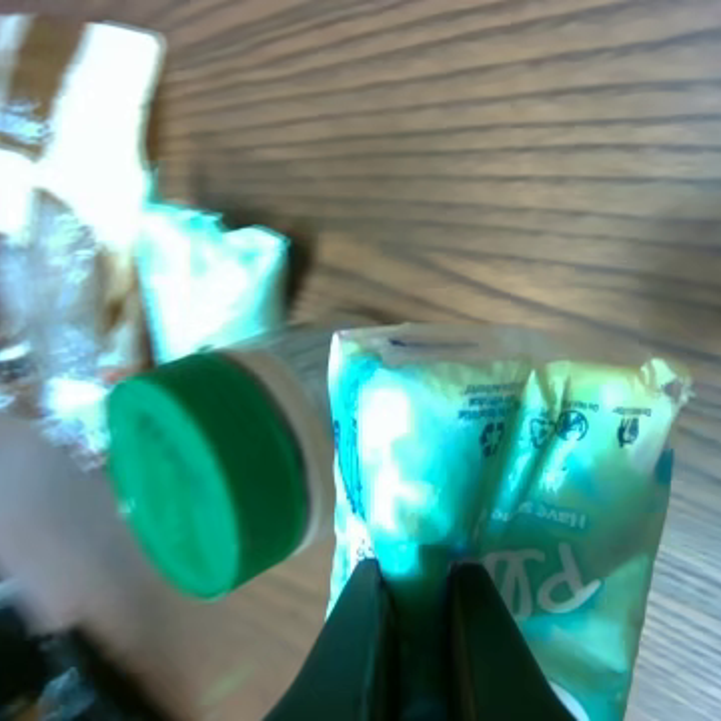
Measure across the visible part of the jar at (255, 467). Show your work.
Real size ≈ 5.9 cm
Edge pixels: (223, 350), (280, 559)
Apparent size = √((280 − 223)² + (559 − 350)²) = 217 px
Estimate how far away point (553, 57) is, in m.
0.165
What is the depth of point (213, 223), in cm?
22.8
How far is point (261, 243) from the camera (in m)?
0.221
